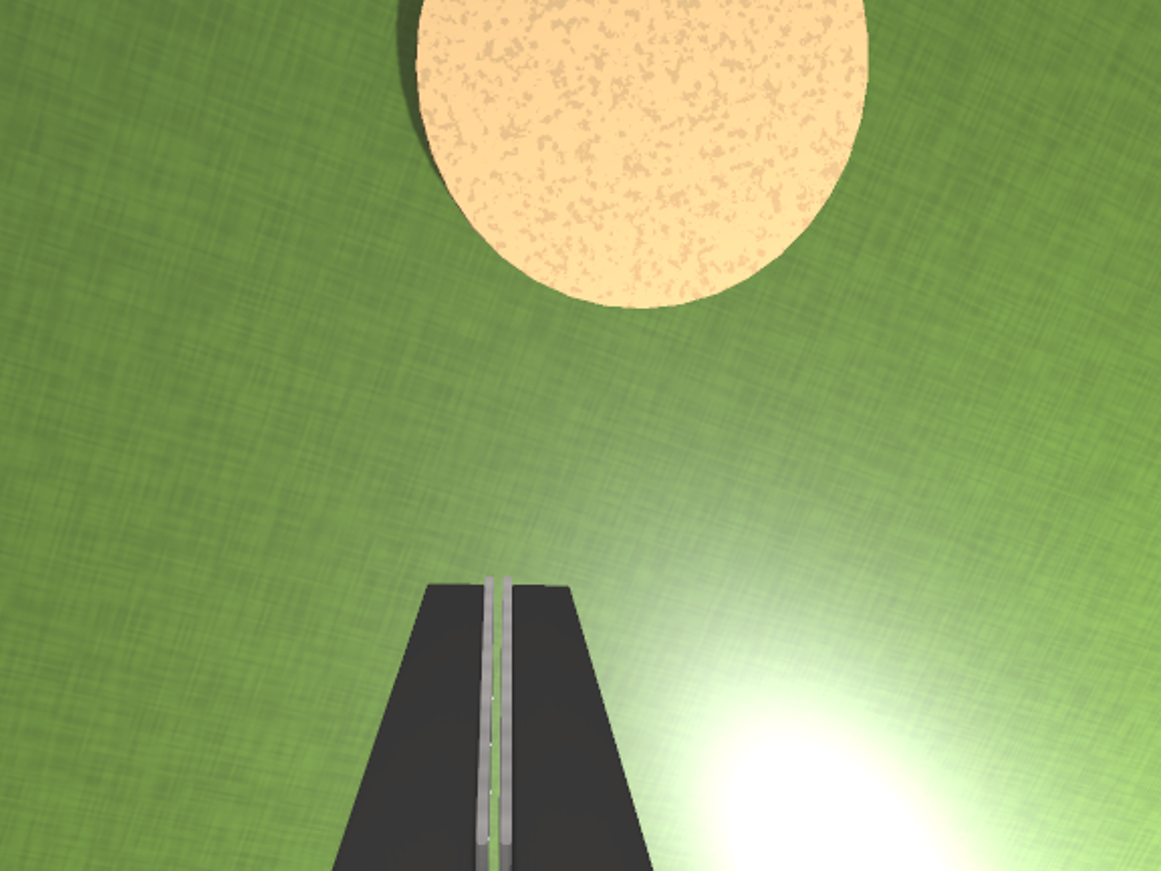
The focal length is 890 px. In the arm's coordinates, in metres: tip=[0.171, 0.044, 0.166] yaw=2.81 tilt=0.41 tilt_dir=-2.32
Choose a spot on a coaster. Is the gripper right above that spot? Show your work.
Coaster: pixel (641, 87)
Where the gripper would land: (430, 429)
Offset right in the image ≈ 0.045 m
Offset up in the image ≈ 0.077 m
Image right, in the arm's axes = (cos(yaw), sin(yaw)) = (cos(2.81), sin(2.81)) = (-0.946, 0.326)
Image up, in the arm's axes = (-sin(yaw), cos(yaw)) = (-0.326, -0.946)
Move = offset right × image right + offset up × image up = 0.045 × (-0.946, 0.326) + 0.077 × (-0.326, -0.946) = (-0.068, -0.058) m
Goal = tip + move = (0.171, 0.044) + (-0.068, -0.058) = (0.103, -0.014) m
Distance to move = √((-0.068)² + (-0.058)²) = 0.089 m
Lined up (within 0.02 m)? 0.089 ≥ 0.02, so no
